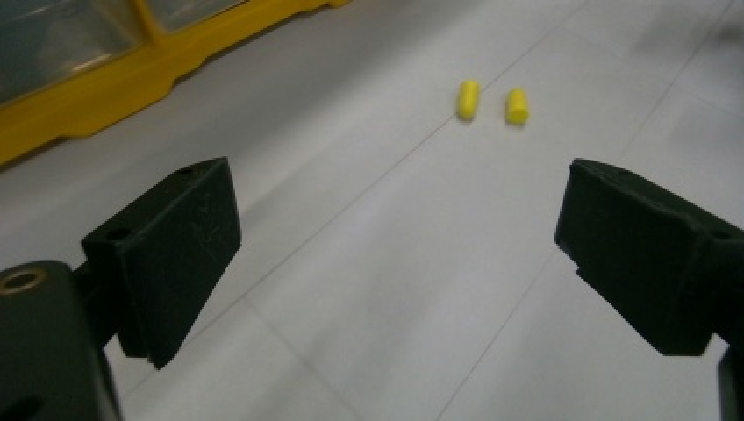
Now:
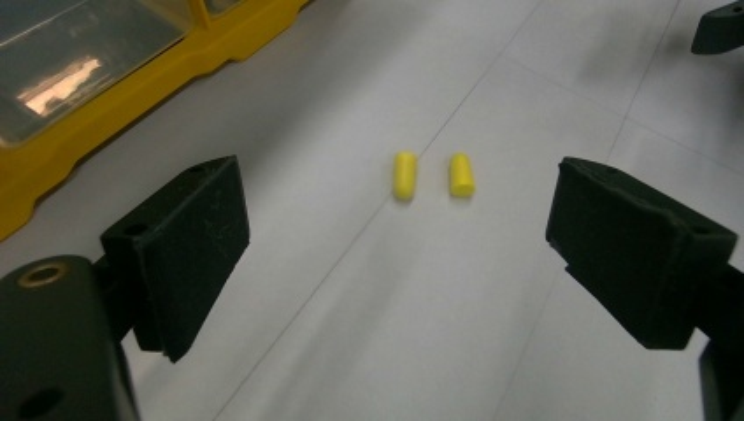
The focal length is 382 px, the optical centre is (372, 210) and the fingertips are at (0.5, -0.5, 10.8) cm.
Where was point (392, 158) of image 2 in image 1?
[458, 86]
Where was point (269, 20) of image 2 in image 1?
out of view
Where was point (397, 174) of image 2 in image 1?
[462, 97]
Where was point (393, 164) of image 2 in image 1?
[460, 89]
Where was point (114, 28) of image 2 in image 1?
out of view
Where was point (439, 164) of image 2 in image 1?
[498, 97]
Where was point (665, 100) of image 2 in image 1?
[712, 75]
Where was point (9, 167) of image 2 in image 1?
[164, 47]
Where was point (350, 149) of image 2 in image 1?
[422, 79]
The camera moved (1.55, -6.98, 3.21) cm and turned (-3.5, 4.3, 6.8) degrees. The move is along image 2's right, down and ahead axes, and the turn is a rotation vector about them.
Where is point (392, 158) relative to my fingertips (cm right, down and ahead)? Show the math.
In image 1: (458, 86)
Lens distortion: small
With the camera's turn undone = (458, 86) rotated by (3.5, -4.3, -6.8) degrees = (413, 54)
Shift in y = 54 - 158 = -104 px
Pixels from centre = 54 - 210 = -156 px
Depth = (focal length · move down - pixels from centre · move ahead) / shift = (382 · (-6.98) - (-156) · 3.21) / (-104) = (-2666.36 - (-500.76)) / (-104) = -2165.6 / (-104) = 20.8 cm
Right of the camera = (x - centre x) · depth / focal length = (392 - 372) · 20.8 / 382 = 1.1 cm
Down from the camera = (y - centre y) · depth / focal length = (158 - 210) · 20.8 / 382 = -2.8 cm
Offset = (right, down, depth) - fingertips = (1.1, -2.8, 20.8) - (0.5, -0.5, 10.8) = (0.6, -2.3, 10.0) cm
Would closing now pinch that exact spot? no
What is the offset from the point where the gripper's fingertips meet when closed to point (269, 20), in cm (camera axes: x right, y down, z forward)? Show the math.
In image 1: out of view, so can't triangulate
Depth by eye ≈ 23.7 cm
Right of the camera = (x - centre x) · depth / focal length = (269 - 372) · 23.7 / 382 = -6.4 cm
Down from the camera = (y - centre y) · depth / focal length = (20 - 210) · 23.7 / 382 = -11.8 cm
Offset = (right, down, depth) - fingertips = (-6.4, -11.8, 23.7) - (0.5, -0.5, 10.8) = (-6.9, -11.3, 12.9) cm
Would closing now pinch that exact spot? no
